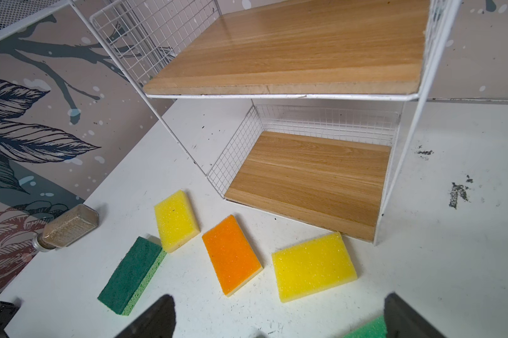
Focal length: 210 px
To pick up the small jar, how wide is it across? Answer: around 6.4 centimeters
